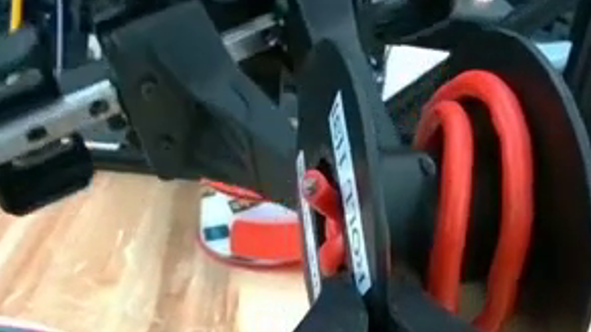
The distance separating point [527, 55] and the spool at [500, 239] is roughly 3cm.
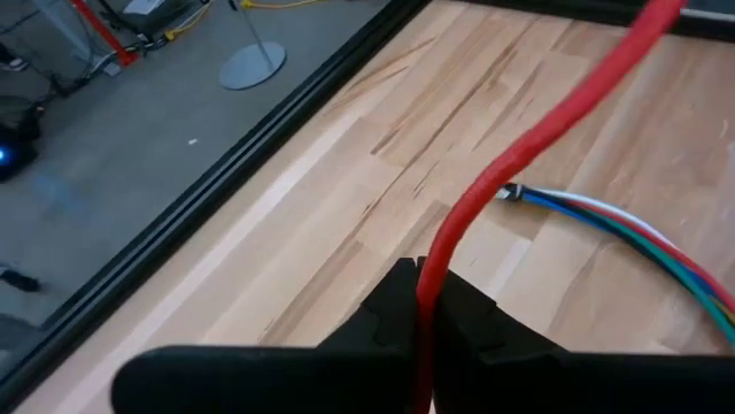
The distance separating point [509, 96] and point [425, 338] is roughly 35cm.
